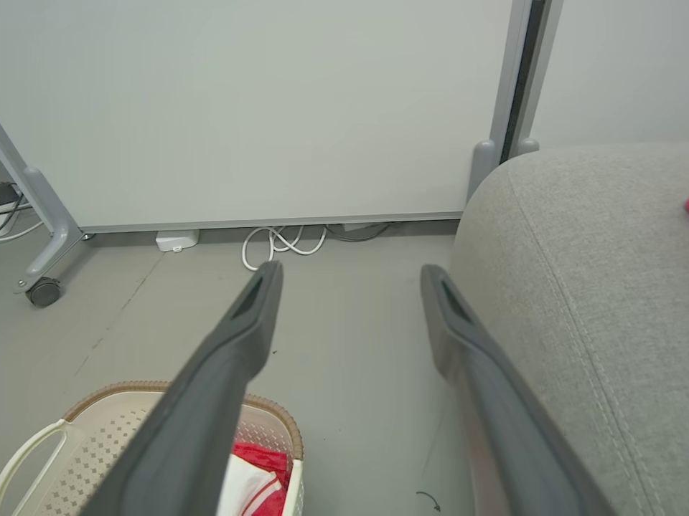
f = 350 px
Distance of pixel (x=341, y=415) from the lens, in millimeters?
528 millimeters.

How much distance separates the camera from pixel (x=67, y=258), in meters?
0.885 meters.

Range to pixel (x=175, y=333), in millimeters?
674 millimeters.

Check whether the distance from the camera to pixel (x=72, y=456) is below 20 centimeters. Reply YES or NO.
NO.

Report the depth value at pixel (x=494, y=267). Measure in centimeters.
32.2 centimeters.

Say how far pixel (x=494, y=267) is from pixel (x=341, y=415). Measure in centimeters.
34.0 centimeters.

